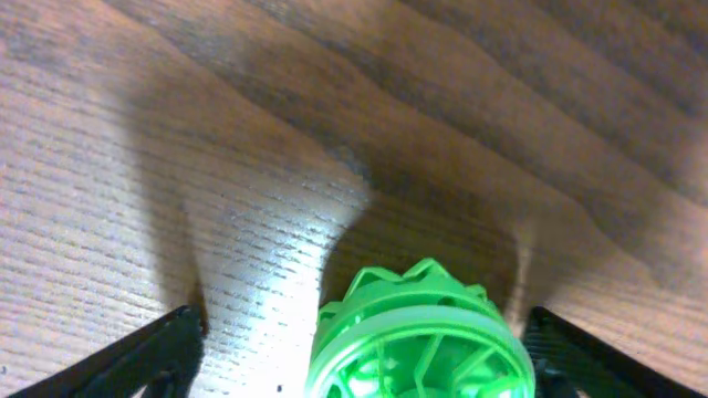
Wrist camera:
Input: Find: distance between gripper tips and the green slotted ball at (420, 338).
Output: About 2.7 centimeters
